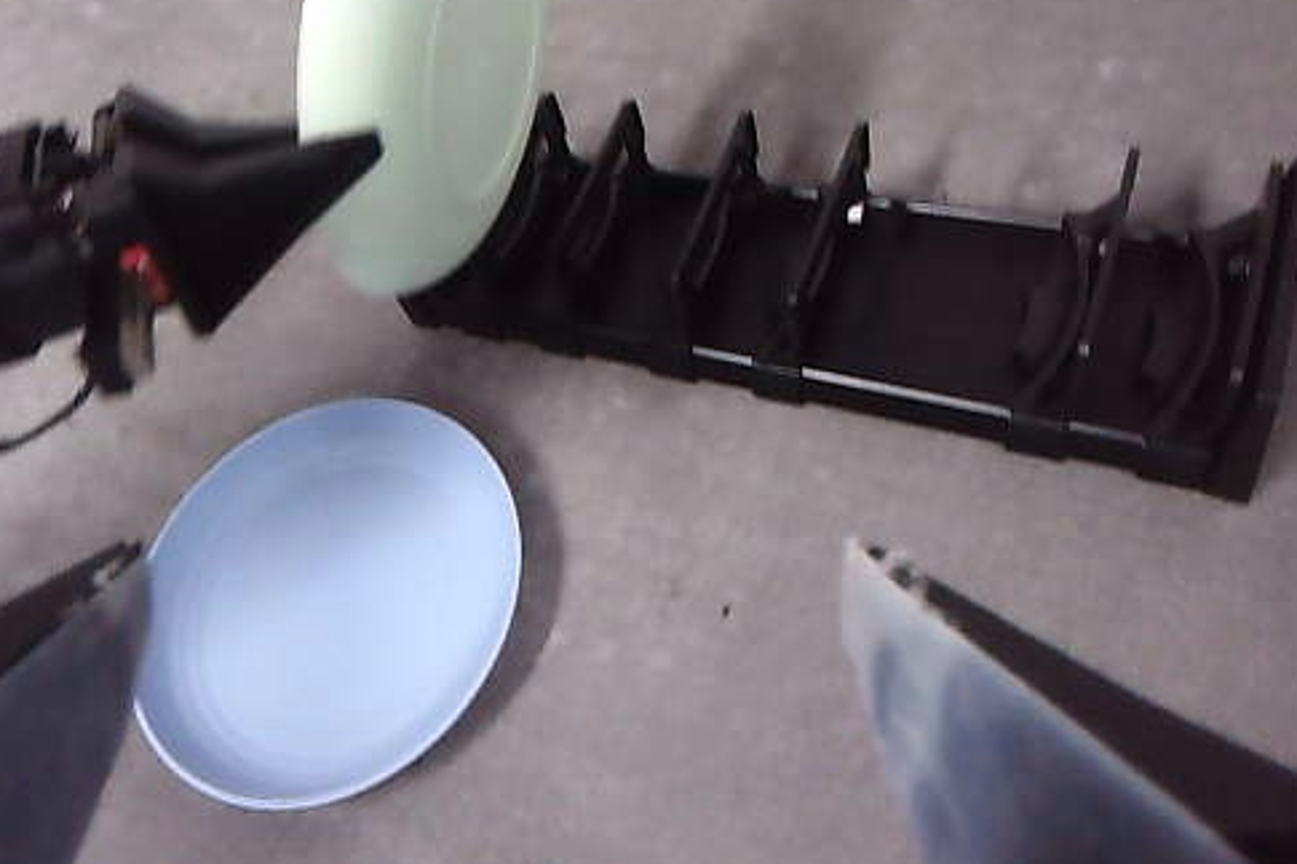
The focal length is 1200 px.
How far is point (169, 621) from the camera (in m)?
0.587
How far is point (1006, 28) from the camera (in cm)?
64.4
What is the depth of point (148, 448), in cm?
67.2
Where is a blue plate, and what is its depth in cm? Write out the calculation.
Pixel: (335, 565)
Edges: (311, 805), (351, 403)
Size in the image = sqrt((351 - 311)^2 + (805 - 403)^2) = 404 px
Physical size ≈ 19.7 cm
Distance = focal length * physical size / size in the image = 1200 * 19.7 / 404 = 58.5 cm
